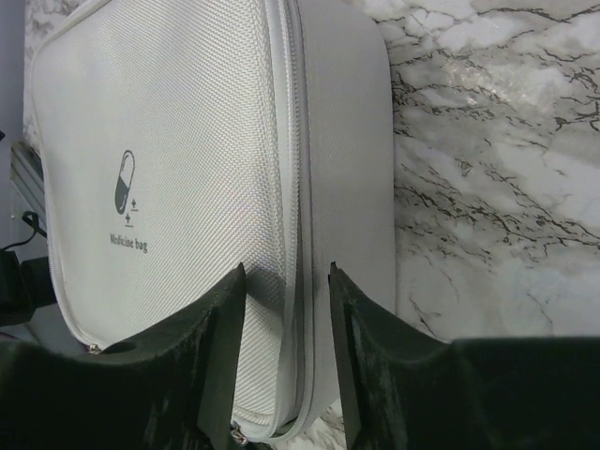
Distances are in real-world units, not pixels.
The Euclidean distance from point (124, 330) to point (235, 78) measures 7 inches.
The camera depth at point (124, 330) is 9 inches.
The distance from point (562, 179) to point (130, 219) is 9 inches.
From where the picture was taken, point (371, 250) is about 7 inches away.
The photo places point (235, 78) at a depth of 6 inches.
